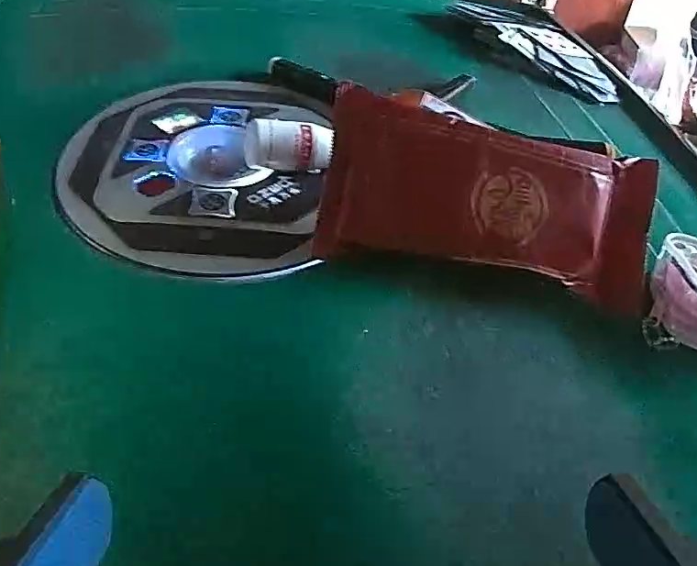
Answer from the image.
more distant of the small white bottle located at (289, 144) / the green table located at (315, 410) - The small white bottle.
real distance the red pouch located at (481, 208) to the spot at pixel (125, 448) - 7.2 in.
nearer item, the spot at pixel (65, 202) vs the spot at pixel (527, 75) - The spot at pixel (65, 202).
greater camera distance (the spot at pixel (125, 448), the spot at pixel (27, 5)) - The spot at pixel (27, 5).
